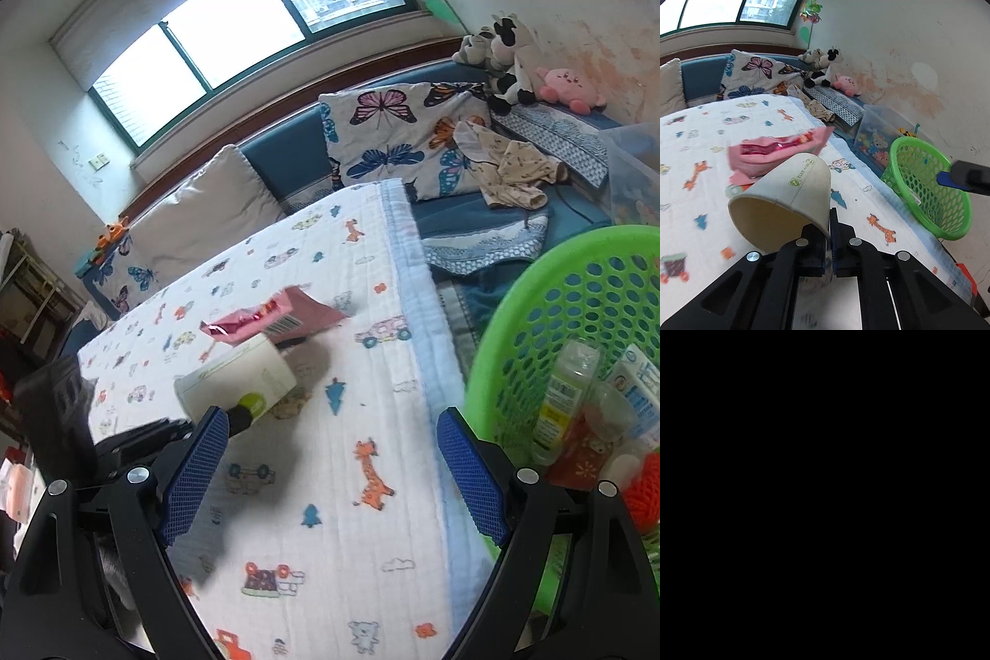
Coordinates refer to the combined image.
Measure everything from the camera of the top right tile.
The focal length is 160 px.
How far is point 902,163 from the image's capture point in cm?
39.7

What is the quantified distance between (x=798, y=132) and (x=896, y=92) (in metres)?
0.892

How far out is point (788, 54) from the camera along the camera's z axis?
1179 mm

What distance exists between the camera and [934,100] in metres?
0.707

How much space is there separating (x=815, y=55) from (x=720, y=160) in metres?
1.225

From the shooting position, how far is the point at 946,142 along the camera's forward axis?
0.722m

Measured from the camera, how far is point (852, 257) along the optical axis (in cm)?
6.9

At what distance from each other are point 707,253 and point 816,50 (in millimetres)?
1544

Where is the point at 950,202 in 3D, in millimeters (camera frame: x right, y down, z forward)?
(346, 98, 316)

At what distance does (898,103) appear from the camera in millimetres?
890

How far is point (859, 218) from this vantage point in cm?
18.6

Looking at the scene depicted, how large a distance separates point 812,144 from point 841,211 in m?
0.089

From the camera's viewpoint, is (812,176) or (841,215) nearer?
(812,176)

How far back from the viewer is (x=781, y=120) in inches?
11.84

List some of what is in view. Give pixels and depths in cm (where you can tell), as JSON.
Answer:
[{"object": "tilted cream paper cup", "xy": [785, 200], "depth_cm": 8.6}, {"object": "butterfly pillow", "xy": [760, 73], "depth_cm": 79.4}, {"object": "clear toy bin", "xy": [876, 142]}, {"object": "bed", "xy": [686, 157]}]

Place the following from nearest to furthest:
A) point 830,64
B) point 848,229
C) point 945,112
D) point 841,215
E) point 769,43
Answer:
1. point 848,229
2. point 841,215
3. point 945,112
4. point 830,64
5. point 769,43

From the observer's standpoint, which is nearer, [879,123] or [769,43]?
[879,123]

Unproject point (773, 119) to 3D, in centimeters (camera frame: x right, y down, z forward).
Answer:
(-10.2, -9.3, 29.5)
